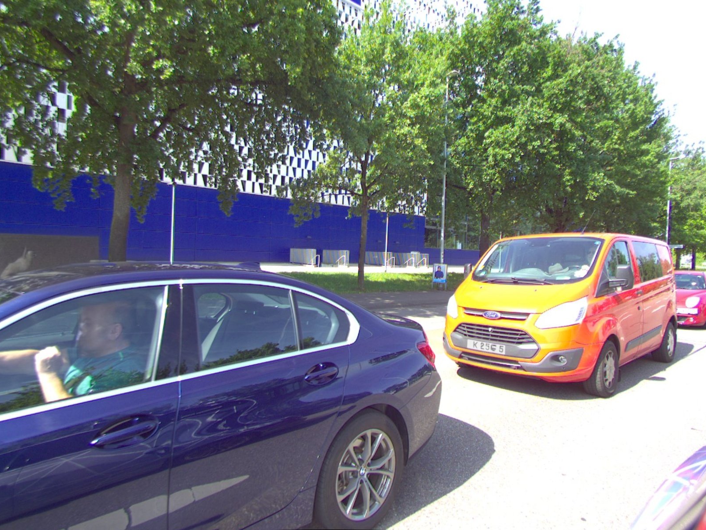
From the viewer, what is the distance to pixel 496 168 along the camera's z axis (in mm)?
22253

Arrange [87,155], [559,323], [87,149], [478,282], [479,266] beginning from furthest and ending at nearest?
1. [87,155]
2. [87,149]
3. [479,266]
4. [478,282]
5. [559,323]

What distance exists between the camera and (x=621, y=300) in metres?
5.47

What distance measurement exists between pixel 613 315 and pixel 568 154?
20.3m

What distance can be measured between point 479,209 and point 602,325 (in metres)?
20.5

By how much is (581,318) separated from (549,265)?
2.06m

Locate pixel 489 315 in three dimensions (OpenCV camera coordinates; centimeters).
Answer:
(162, 58, 532)

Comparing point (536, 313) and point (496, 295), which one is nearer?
point (536, 313)

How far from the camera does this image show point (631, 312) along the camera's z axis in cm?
558

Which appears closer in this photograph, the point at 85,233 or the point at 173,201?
the point at 85,233

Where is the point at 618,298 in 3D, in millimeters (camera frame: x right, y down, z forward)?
(3165, 383, 5413)

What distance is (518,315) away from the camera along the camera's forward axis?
16.7 feet

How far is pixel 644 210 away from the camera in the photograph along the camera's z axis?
111 feet

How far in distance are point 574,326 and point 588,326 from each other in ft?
0.60

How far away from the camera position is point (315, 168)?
19949 mm

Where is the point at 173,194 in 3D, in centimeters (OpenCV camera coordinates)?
(-1130, -427, 2688)

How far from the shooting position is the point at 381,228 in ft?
131

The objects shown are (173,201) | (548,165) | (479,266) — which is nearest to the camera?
(479,266)

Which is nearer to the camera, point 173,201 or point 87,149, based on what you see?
point 87,149

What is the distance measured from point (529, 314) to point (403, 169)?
577 inches

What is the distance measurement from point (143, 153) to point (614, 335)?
1138 cm

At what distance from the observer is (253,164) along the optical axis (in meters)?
15.5

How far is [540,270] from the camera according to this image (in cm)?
603
